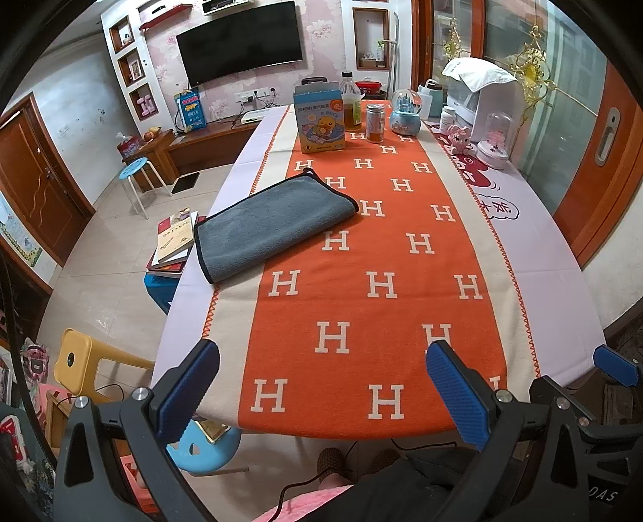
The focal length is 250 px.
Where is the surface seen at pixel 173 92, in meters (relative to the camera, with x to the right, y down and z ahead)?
(-1.477, -1.815, 1.659)

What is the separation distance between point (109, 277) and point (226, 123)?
174.0 cm

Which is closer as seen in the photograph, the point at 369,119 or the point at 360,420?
the point at 360,420

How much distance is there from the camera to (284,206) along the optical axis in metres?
0.48

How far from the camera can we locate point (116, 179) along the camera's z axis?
2.52 metres

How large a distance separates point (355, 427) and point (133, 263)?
1.97m

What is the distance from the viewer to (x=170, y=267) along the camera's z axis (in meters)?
0.72

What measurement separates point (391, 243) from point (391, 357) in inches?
7.83

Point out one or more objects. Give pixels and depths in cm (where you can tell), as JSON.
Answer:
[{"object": "towel", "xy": [273, 225], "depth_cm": 45.0}, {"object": "orange runner", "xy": [362, 313], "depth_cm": 34.7}, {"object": "table", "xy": [535, 241]}, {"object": "blue box", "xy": [320, 121], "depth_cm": 54.7}]

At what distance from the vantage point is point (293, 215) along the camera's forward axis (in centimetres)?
45.7

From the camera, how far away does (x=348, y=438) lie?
25.8 centimetres

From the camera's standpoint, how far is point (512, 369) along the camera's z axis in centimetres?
26.2

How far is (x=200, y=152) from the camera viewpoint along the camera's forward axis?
6.483 ft

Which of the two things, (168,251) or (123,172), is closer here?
(168,251)

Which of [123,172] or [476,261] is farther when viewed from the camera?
[123,172]

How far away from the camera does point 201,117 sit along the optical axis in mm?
1913

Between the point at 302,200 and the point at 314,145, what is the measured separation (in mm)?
235

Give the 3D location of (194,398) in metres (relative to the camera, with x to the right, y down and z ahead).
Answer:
(-0.050, 0.051, 0.081)
